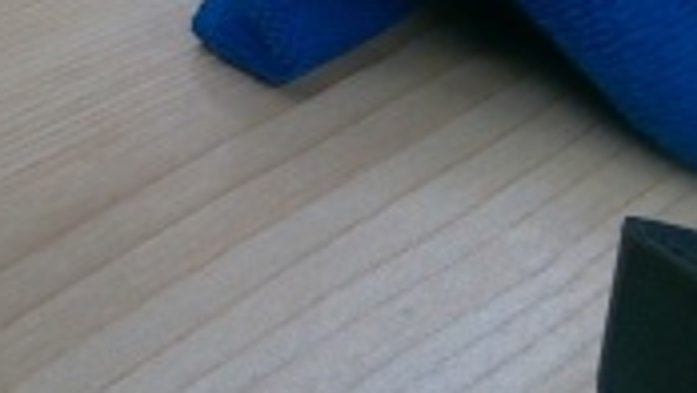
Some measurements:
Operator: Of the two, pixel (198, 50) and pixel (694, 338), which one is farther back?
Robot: pixel (198, 50)
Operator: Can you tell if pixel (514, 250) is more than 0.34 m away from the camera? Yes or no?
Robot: No.
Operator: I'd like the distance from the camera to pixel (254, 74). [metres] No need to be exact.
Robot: 0.18
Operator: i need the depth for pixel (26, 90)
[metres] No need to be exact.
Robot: 0.17
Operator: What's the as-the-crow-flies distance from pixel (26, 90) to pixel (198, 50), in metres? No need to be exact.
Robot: 0.04
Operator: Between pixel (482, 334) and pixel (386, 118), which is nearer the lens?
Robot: pixel (482, 334)
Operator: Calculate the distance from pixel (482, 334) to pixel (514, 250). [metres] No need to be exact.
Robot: 0.02
